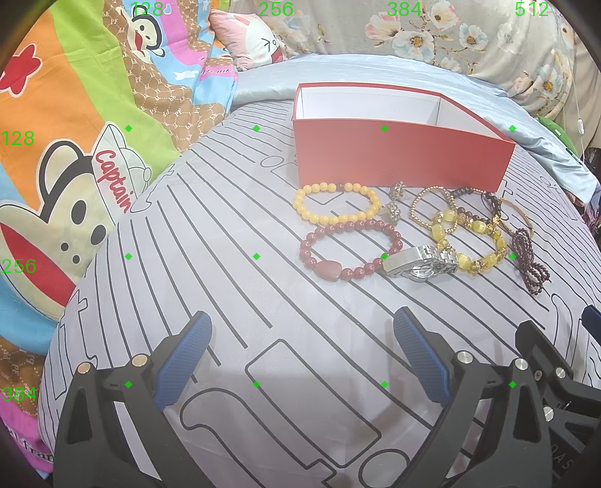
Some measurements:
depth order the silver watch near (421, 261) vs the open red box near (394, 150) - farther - The open red box
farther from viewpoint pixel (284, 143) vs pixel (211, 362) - Pixel (284, 143)
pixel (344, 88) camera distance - 27.6 cm
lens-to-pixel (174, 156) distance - 30.9 cm
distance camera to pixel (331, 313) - 12.8 cm
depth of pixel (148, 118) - 26.9 cm
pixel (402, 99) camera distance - 27.8 cm
